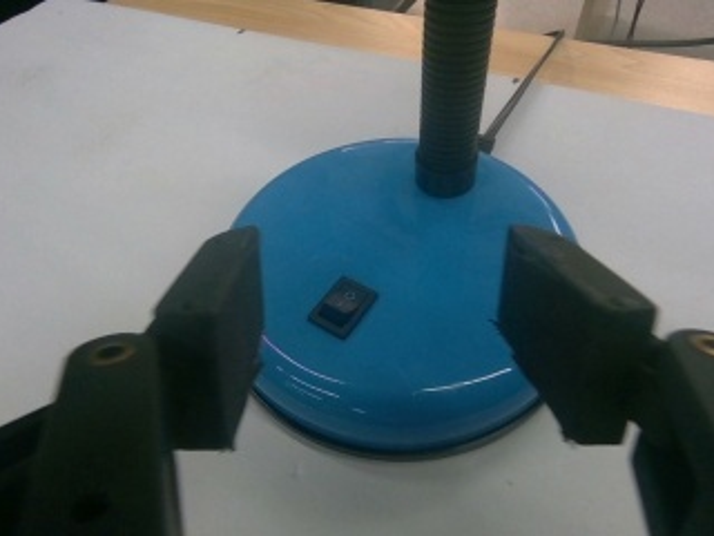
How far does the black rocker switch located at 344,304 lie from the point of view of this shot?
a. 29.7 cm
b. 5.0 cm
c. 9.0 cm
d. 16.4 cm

d

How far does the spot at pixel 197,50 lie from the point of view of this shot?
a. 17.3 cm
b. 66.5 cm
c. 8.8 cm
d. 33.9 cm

d

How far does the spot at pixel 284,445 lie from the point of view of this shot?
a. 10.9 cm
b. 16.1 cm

b

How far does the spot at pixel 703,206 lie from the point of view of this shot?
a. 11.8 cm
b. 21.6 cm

b

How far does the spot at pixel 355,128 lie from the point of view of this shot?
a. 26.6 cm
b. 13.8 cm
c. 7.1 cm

a

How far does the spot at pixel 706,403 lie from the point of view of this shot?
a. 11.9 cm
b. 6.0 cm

b

